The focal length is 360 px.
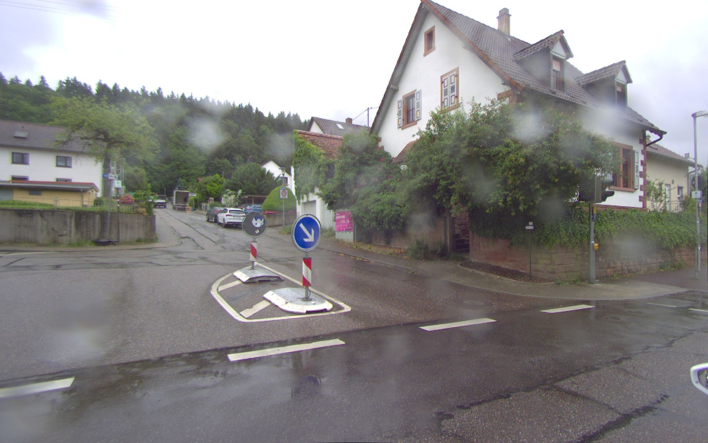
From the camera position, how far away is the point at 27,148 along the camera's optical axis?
45477mm

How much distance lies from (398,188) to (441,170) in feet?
6.37

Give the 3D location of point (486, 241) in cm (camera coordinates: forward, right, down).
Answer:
(1228, 437, 57)

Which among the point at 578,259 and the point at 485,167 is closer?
the point at 485,167

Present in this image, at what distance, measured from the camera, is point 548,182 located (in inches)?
385

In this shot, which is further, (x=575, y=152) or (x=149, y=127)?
(x=149, y=127)

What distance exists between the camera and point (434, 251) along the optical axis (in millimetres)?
13628

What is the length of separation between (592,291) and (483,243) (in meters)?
3.83

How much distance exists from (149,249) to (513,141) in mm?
13324

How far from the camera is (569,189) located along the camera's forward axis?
10.4 m

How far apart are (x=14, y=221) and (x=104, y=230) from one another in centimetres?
284

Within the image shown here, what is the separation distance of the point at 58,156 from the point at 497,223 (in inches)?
2391

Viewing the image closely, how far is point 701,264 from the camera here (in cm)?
1421

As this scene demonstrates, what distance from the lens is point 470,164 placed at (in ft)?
34.6

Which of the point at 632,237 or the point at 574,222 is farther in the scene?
the point at 632,237

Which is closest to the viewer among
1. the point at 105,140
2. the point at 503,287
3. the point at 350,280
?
the point at 350,280

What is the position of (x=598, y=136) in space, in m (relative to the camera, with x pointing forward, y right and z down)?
(9.73, 6.49, -2.26)

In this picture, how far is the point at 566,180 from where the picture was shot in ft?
33.3

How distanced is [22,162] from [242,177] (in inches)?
1041

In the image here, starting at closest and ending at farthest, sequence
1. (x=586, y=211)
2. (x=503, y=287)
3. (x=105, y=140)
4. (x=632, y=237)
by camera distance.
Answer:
(x=503, y=287) → (x=586, y=211) → (x=632, y=237) → (x=105, y=140)

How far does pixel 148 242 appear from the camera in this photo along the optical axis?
16640mm

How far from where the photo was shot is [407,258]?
13.2 meters

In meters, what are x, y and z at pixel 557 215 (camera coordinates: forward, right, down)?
(10.55, 5.83, -0.23)
